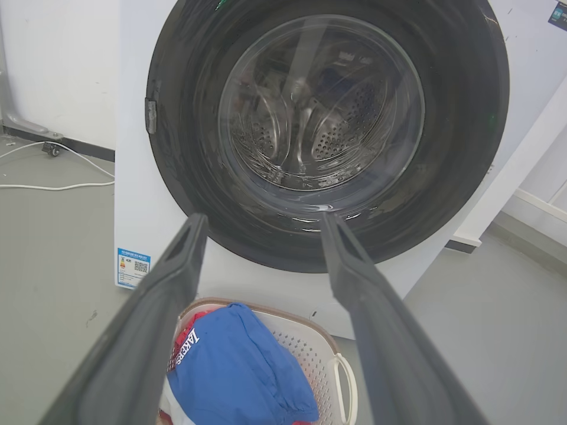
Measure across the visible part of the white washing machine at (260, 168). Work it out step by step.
Actual span ~ 62.8 cm
Edge pixels: (116, 168), (499, 168)
Apparent span = 499 - 116 = 383 px
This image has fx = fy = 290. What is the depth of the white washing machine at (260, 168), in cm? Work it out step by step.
Depth = focal length * actual span / apparent span = 290 * 62.8 / 383 = 47.6 cm
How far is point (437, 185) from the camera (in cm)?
43.6
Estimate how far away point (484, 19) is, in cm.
31.8
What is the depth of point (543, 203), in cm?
137.4
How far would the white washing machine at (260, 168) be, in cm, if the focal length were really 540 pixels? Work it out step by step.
Depth = focal length * actual span / apparent span = 540 * 62.8 / 383 = 88.5 cm
